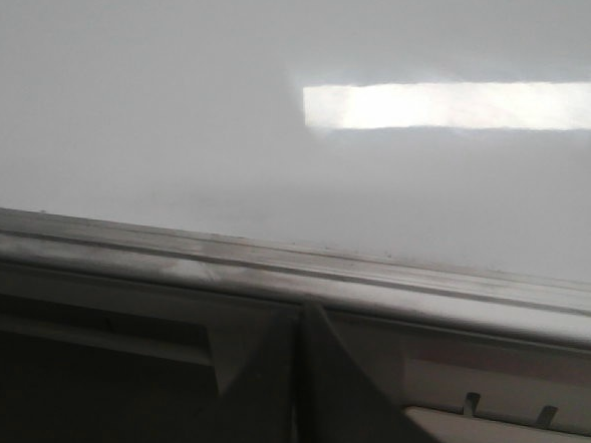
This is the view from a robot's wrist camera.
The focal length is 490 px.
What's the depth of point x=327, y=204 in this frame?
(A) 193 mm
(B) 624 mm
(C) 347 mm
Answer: A
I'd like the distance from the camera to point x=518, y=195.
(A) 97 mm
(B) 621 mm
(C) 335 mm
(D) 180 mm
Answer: D
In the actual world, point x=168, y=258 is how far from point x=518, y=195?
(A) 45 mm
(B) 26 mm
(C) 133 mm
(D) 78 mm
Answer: C
